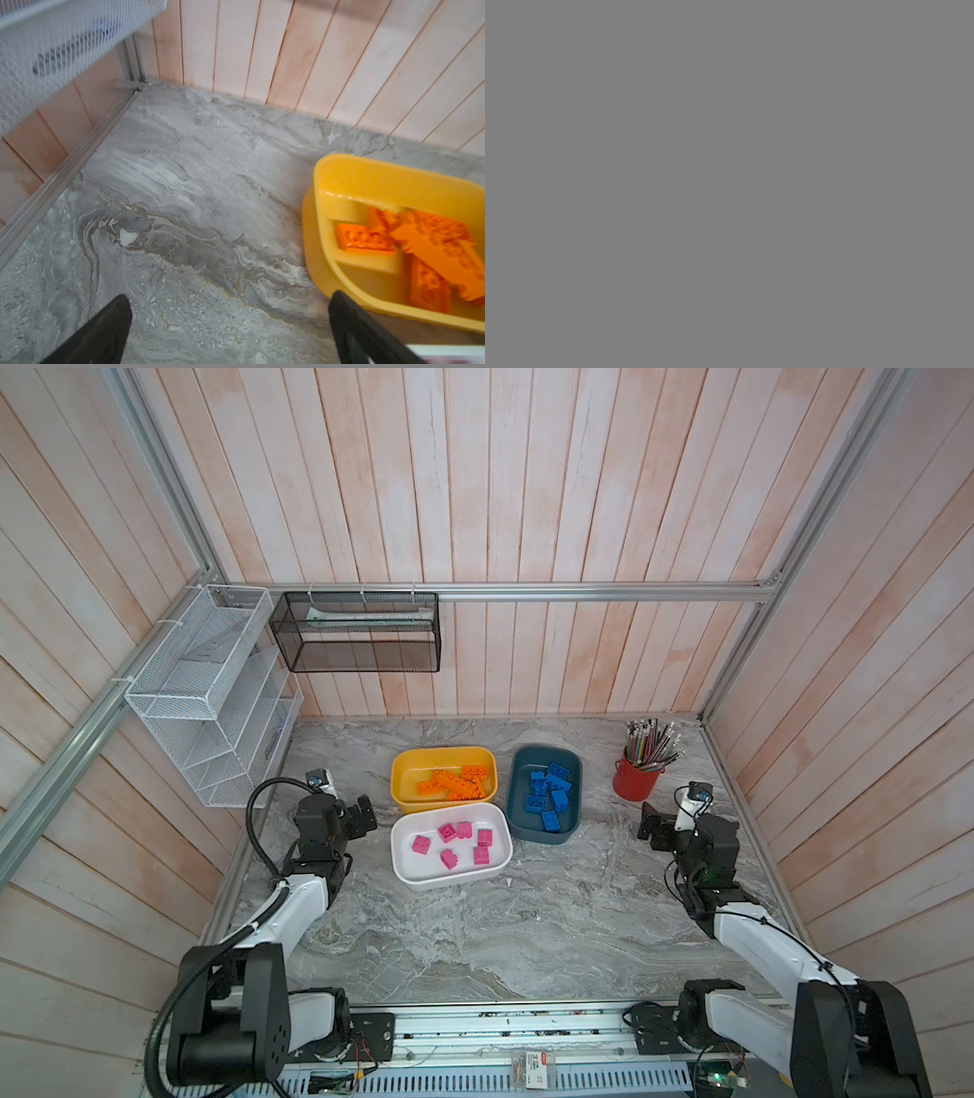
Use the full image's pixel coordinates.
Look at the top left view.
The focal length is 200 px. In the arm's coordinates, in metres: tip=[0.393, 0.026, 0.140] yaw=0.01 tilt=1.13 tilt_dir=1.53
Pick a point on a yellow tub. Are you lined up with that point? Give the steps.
Yellow tub: pixel (315, 220)
Going straight down, the gripper lands at: (213, 331)
Gap right in the picture ≈ 0.096 m
Gap up in the picture ≈ 0.080 m
Picture right, in the arm's axes = (cos(yaw), sin(yaw)) = (cos(0.01), sin(0.01)) = (1.000, 0.010)
Picture up, in the arm's axes = (-sin(yaw), cos(yaw)) = (-0.010, 1.000)
Move = gap right × picture right + gap up × picture up = 0.096 × (1.000, 0.010) + 0.080 × (-0.010, 1.000) = (0.095, 0.081) m
Goal = tip + move = (0.393, 0.026) + (0.095, 0.081) = (0.488, 0.107) m
Length of the move = √(0.095² + 0.081²) = 0.125 m
Lined up (within 0.02 m)? 0.125 ≥ 0.02, so no
